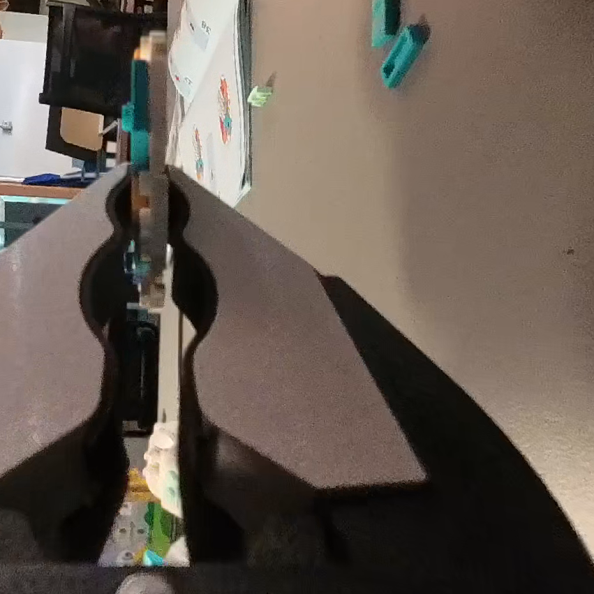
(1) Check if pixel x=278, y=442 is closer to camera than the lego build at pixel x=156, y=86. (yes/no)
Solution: yes
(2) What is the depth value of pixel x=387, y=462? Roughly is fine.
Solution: approx. 75 millimeters
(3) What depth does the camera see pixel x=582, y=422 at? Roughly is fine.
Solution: approx. 111 millimeters
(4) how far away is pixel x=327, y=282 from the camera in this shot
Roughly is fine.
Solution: approx. 99 millimeters
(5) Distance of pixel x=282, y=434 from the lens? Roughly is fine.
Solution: approx. 74 millimeters
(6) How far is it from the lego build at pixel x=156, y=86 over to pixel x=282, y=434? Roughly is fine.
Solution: approx. 66 millimeters
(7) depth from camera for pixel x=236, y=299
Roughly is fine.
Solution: approx. 92 millimeters
